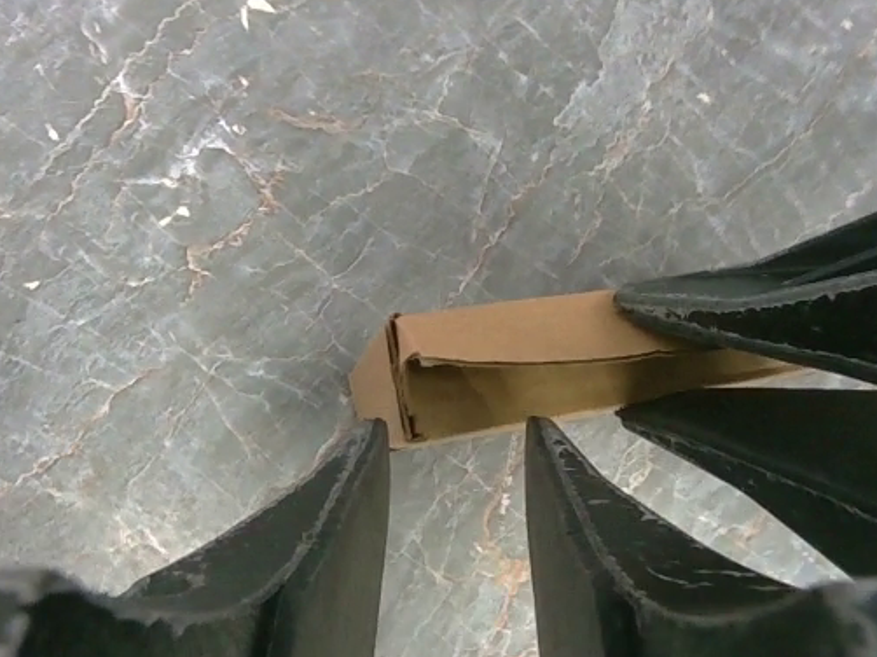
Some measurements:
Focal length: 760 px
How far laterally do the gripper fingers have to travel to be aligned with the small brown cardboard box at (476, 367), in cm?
0.4 centimeters right
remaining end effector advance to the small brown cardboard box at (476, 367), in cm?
approx. 1.5 centimeters
